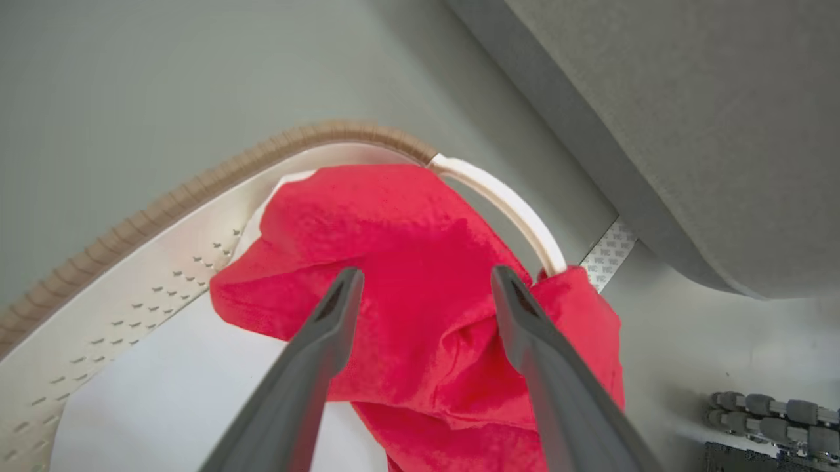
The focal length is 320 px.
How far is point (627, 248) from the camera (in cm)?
39.6
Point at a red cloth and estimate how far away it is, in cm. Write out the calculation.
Location: (377, 218)
Opposite edges: (348, 400), (496, 236)
Apparent size = √((496 - 348)² + (400 - 236)²) = 221 px
Actual size ≈ 10.6 cm
Depth = focal length · actual size / apparent size = 320 · 10.6 / 221 = 15.3 cm
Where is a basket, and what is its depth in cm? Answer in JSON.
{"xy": [121, 287], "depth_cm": 15.3}
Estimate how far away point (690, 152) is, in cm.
24.2
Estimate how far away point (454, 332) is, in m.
0.14
